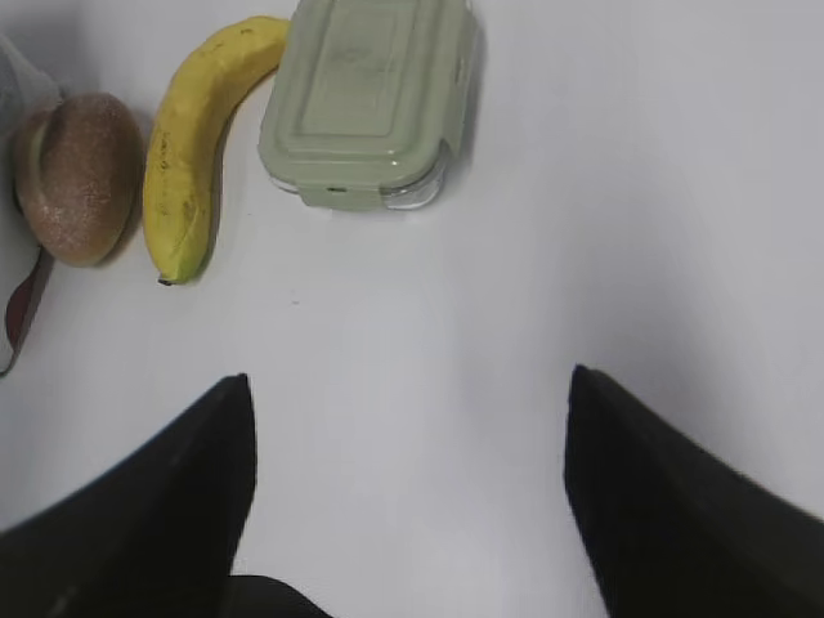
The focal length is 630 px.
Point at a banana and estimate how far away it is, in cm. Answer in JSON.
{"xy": [215, 77], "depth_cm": 40.0}
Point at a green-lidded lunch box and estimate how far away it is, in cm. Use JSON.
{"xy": [362, 131], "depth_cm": 32.4}
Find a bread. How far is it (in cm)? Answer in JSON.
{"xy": [79, 153], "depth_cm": 36.5}
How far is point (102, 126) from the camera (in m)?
0.38
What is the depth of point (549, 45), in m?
0.39
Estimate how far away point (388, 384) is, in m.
0.33
